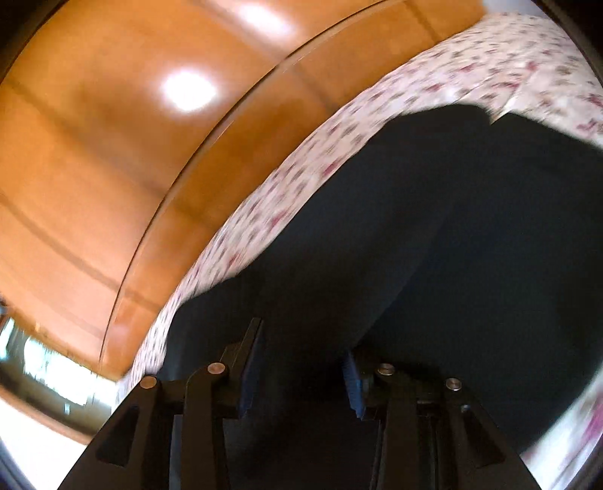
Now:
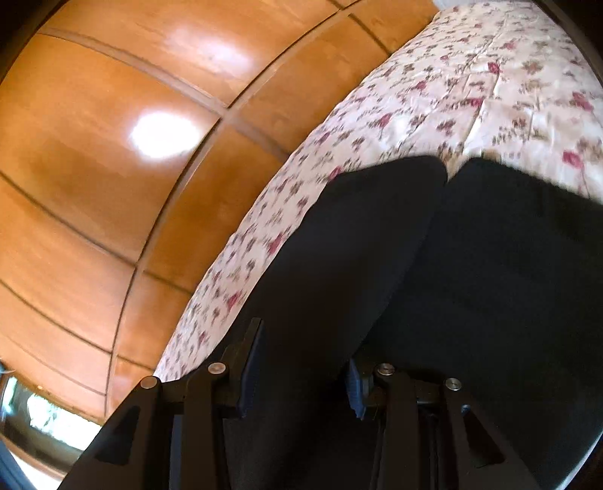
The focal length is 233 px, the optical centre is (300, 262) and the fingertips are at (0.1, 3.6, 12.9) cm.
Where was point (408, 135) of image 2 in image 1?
[457, 99]
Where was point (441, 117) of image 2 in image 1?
[485, 91]
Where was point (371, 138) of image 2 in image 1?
[423, 98]
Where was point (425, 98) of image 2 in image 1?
[471, 78]
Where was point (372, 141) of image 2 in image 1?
[425, 100]
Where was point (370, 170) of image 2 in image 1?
[424, 112]
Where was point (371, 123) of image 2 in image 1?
[422, 88]
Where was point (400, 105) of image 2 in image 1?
[449, 79]
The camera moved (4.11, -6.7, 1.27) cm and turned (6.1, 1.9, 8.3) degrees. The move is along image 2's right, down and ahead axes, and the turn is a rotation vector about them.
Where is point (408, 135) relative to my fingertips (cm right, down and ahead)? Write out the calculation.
Match in image 1: (457, 99)
Lens distortion: too large to triangulate
Depth ≈ 17.6 cm
Right of the camera ≈ 10.1 cm
Down from the camera ≈ -11.8 cm
Offset = (right, down, depth) - fingertips = (10.1, -11.8, 17.6) - (0.1, 3.6, 12.9) = (10.0, -15.4, 4.7) cm
Is that point where the fingertips would close? no
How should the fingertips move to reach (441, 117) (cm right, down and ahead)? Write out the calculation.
Match in image 1: (485, 91)
Lens distortion: too large to triangulate
Depth ≈ 15.0 cm
Right of the camera ≈ 12.8 cm
Down from the camera ≈ -13.1 cm
Offset = (right, down, depth) - fingertips = (12.8, -13.1, 15.0) - (0.1, 3.6, 12.9) = (12.7, -16.7, 2.1) cm
Is that point where the fingertips would close? no
